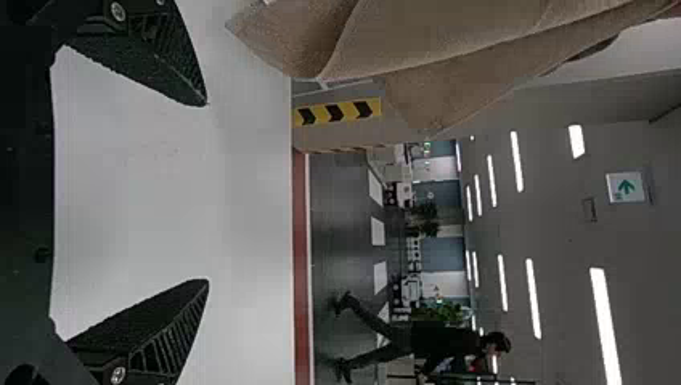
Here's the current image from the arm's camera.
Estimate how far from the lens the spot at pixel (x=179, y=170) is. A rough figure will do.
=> 0.3m
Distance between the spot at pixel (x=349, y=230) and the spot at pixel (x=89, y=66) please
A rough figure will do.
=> 4.5m
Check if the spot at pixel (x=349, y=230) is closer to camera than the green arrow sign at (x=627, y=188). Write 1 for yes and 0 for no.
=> 0
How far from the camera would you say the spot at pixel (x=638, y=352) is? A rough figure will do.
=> 3.0m
